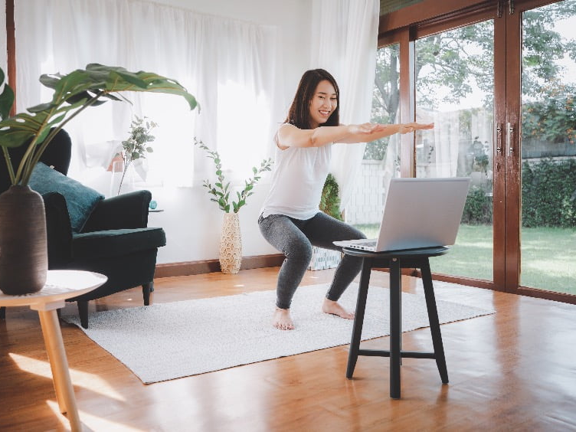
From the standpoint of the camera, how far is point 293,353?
2236mm

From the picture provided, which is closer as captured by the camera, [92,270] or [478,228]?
[92,270]

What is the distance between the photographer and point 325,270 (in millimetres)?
4529

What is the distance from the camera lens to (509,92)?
3.53 m

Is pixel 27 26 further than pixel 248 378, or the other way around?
pixel 27 26

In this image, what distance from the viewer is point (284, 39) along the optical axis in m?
4.87

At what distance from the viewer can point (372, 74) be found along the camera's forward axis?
14.3ft

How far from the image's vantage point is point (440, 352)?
184 centimetres

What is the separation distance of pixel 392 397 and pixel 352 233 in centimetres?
106

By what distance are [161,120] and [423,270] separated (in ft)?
9.46

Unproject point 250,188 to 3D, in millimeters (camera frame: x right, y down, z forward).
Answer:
(-300, -222, 4376)

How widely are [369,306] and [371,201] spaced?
5.76 feet

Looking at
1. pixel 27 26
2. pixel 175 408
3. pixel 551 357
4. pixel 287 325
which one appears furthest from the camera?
pixel 27 26

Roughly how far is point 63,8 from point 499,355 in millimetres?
3457

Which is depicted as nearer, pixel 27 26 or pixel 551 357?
pixel 551 357

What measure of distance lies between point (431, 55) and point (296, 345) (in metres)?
2.71

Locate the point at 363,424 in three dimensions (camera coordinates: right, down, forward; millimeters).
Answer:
(210, 582, 1530)

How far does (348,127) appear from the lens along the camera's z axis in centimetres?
200

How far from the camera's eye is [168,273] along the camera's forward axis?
428cm

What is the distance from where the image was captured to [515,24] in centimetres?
349

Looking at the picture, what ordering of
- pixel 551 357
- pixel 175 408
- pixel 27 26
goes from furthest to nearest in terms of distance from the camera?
pixel 27 26 → pixel 551 357 → pixel 175 408

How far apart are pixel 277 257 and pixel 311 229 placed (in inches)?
85.7

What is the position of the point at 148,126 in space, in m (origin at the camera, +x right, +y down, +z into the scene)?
(-0.98, -0.63, 3.90)
